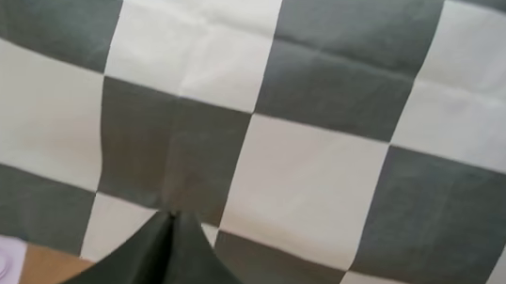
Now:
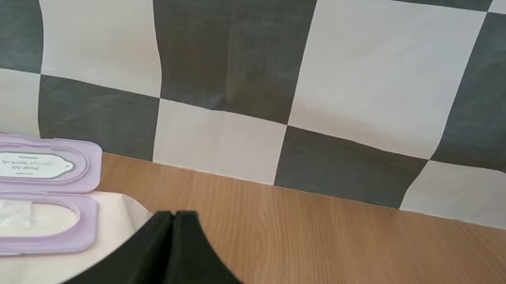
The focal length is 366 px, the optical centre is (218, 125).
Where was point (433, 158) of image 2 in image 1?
[351, 269]
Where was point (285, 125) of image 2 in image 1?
[217, 228]
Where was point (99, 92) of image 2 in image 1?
[33, 181]
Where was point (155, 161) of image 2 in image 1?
[82, 256]
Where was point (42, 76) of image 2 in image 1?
out of view
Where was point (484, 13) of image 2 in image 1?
[387, 145]
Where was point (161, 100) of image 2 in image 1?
[97, 194]
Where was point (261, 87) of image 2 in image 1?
[196, 192]
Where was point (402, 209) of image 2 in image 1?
out of view
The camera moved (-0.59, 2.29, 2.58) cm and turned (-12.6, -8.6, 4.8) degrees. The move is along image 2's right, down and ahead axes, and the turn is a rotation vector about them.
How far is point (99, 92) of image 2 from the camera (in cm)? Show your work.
In image 1: (33, 181)
Lens distortion: small
Without the rotation = (33, 181) rotated by (12.6, 8.6, -4.8) degrees = (101, 111)
Shift in y = 111 - 92 = 19 px
Pixels from centre = 111 - 125 = -14 px
Depth = (focal length * move down - pixels from centre * move ahead) / shift = (366 * 2.29 - (-14) * 2.58) / 19 = (838.14 - (-36.12)) / 19 = 874.26 / 19 = 46.0 cm
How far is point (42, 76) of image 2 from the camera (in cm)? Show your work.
In image 1: out of view, so can't triangulate
Depth ~ 45.3 cm
